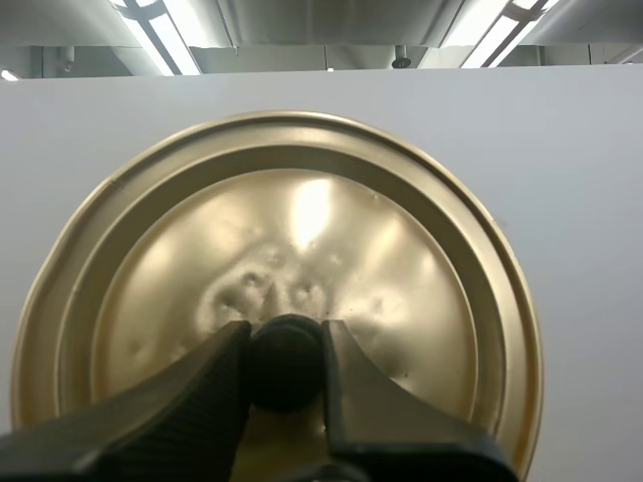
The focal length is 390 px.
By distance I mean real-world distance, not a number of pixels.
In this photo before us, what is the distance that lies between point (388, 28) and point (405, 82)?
2579 millimetres

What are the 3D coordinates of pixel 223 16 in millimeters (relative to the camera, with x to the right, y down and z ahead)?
(-738, -1570, 2716)

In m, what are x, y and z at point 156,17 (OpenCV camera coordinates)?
(-1.182, -1.527, 2.648)

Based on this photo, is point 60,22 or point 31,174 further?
point 60,22

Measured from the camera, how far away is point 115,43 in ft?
9.586

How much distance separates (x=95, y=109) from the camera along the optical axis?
423 mm

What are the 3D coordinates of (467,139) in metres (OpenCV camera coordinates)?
(0.156, -0.113, 0.436)

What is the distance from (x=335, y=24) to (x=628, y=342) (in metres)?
2.797

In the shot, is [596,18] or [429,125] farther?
[596,18]

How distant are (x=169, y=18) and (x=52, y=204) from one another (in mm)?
2870

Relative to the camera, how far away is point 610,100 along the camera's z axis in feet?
1.476

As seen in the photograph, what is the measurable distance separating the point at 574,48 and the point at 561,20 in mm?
396

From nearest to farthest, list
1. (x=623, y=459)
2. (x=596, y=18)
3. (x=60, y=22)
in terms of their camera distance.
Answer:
(x=623, y=459) < (x=596, y=18) < (x=60, y=22)

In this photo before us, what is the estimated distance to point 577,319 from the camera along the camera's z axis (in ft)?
1.364

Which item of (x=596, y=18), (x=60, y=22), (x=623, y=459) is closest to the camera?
(x=623, y=459)

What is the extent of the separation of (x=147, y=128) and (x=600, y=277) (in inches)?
20.41

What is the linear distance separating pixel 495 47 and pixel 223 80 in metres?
2.681

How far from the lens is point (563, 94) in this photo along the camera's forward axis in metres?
0.450

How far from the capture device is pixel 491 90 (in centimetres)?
44.8

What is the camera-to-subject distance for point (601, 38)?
2410 mm

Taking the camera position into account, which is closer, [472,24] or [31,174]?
[31,174]

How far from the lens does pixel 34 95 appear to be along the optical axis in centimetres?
42.2

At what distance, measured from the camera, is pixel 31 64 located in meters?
2.859
